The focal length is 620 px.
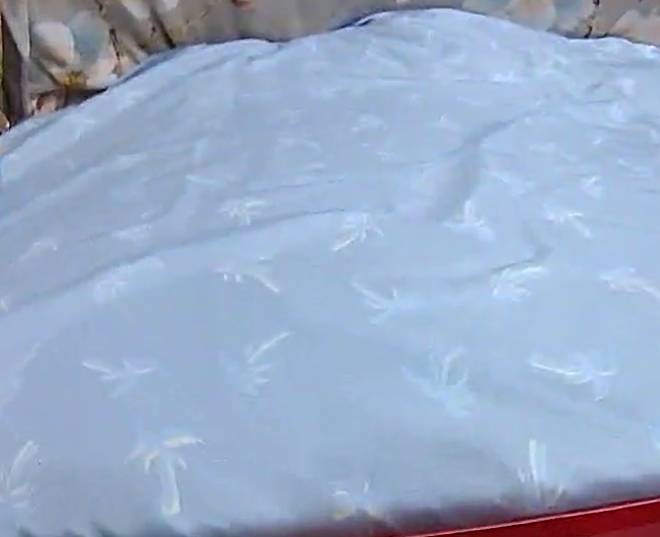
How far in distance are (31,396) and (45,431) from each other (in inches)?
1.27

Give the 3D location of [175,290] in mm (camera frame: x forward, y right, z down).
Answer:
(407, -103, 11)

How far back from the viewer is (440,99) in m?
0.74

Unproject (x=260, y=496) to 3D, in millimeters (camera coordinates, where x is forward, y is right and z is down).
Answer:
(268, -34, 100)

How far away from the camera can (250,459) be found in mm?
287

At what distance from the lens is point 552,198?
516 millimetres

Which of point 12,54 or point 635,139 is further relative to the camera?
point 12,54

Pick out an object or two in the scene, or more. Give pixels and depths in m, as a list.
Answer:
- pale blue quilt (464,309): 0.378 m

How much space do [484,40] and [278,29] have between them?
316mm

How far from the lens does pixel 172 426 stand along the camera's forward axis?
307mm

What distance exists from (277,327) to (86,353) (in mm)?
120

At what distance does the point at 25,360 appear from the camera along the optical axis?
1.171ft

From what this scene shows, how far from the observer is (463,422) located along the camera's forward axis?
0.30 m

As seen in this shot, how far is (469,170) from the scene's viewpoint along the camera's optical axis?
0.56m

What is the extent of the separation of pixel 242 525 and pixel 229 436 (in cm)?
5.2

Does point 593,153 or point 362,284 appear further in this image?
point 593,153

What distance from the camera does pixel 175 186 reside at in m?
0.56

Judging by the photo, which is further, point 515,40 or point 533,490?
point 515,40
